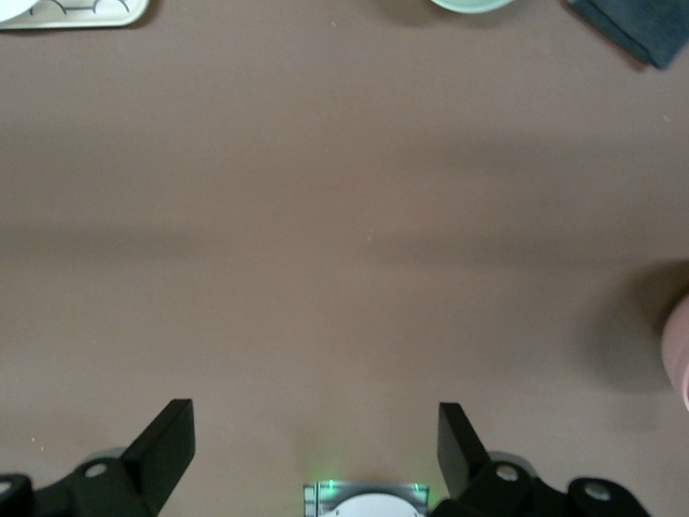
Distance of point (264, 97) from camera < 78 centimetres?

yes

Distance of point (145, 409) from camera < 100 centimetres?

yes

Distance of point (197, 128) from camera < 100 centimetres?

yes

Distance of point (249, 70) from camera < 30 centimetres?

no

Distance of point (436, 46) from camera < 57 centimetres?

yes

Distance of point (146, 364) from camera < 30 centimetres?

no

